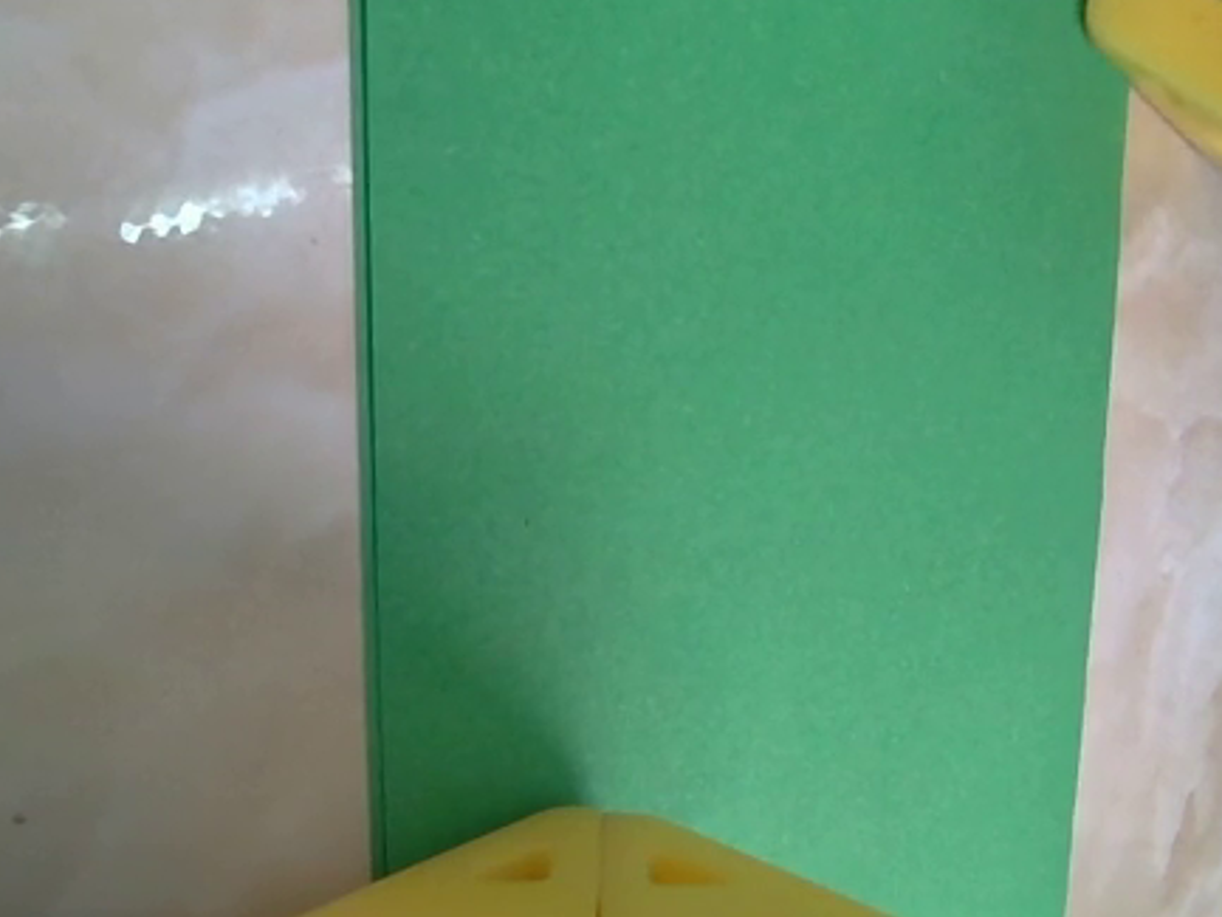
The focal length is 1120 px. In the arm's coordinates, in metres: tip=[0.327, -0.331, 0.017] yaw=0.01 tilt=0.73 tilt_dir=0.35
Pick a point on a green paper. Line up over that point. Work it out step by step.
Green paper: at (743, 114)
Going straight down, the gripper lands at: (583, 856)
Offset right in the image ≈ 0.016 m
Offset up in the image ≈ 0.062 m
Image right, in the arm's axes = (cos(yaw), sin(yaw)) = (cos(0.01), sin(0.01)) = (1.000, 0.010)
Image up, in the arm's axes = (-sin(yaw), cos(yaw)) = (-0.010, 1.000)
Move = offset right × image right + offset up × image up = 0.016 × (1.000, 0.010) + 0.062 × (-0.010, 1.000) = (0.015, 0.062) m
Goal = tip + move = (0.327, -0.331) + (0.015, 0.062) = (0.342, -0.269) m
Distance to move = √(0.015² + 0.062²) = 0.064 m
Lined up before moving (within 0.02 m)? 0.064 ≥ 0.02, so no
